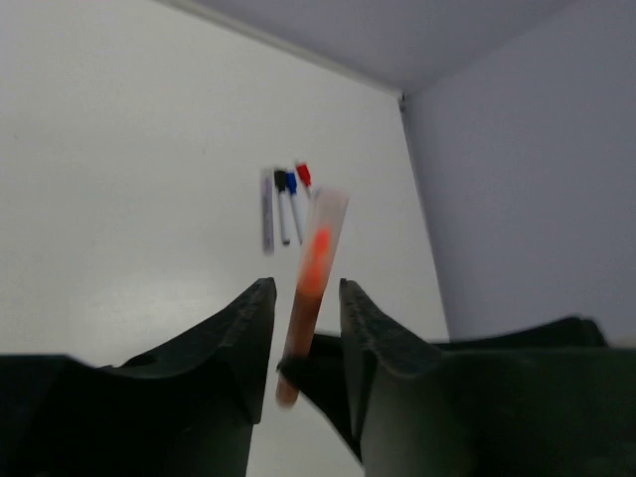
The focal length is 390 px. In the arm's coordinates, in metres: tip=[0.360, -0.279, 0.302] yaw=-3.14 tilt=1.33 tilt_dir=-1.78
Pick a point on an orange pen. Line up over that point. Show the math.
Orange pen: at (303, 307)
Going straight down, the gripper lands at: (305, 286)
Error right in the image ≈ 0.003 m
Error up in the image ≈ -0.007 m
Image right, in the arm's axes = (cos(yaw), sin(yaw)) = (cos(-3.14), sin(-3.14)) = (-1.000, -0.002)
Image up, in the arm's axes = (-sin(yaw), cos(yaw)) = (0.002, -1.000)
Move = error right * image right + error up * image up = 0.003 * (-1.000, -0.002) + (-0.007) * (0.002, -1.000) = (-0.003, 0.007) m
New position = tip + move = (0.360, -0.279) + (-0.003, 0.007) = (0.357, -0.272) m
Length of the move = sqrt((-0.003)^2 + 0.007^2) = 0.008 m
Lined up before the move (within 0.02 m)? 0.008 < 0.02, so yes
